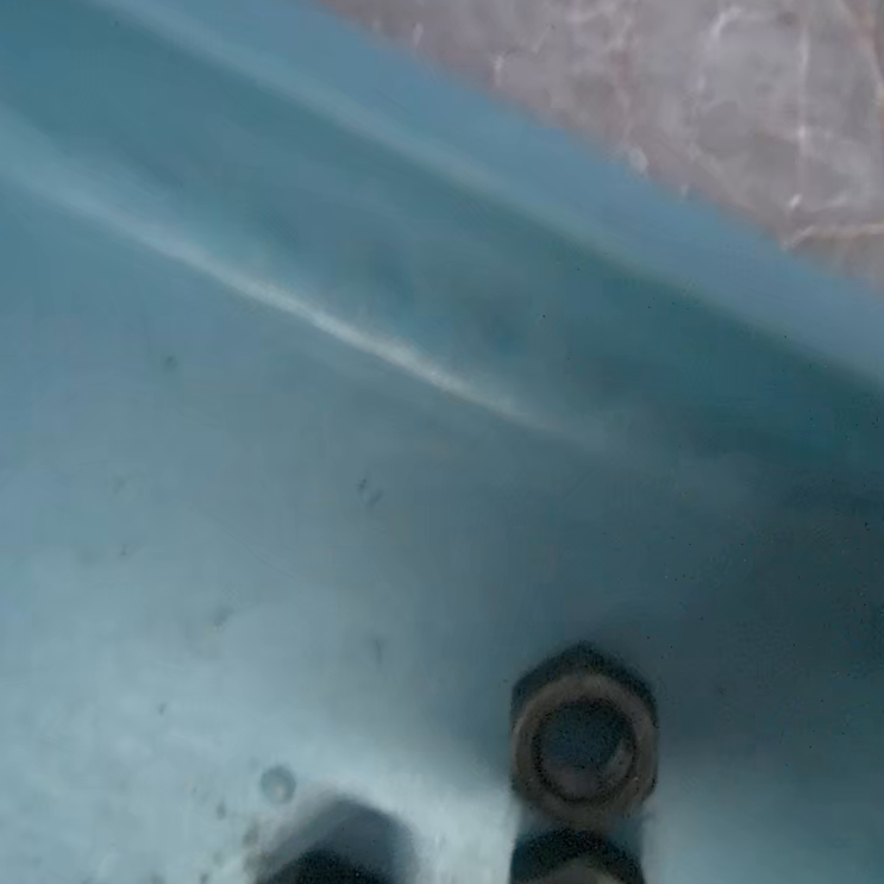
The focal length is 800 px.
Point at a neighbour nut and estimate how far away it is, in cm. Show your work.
Position in the image: (578, 701)
Edge pixels: (512, 737), (656, 737)
Span in pixels = 656 − 512 = 144 px
Actual span ≈ 2.0 cm
Depth = focal length × actual span ÷ span in pixels = 800 × 2.0 ÷ 144 = 11.1 cm
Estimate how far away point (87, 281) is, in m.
0.111
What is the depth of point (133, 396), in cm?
11.3
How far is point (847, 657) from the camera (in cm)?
12.0
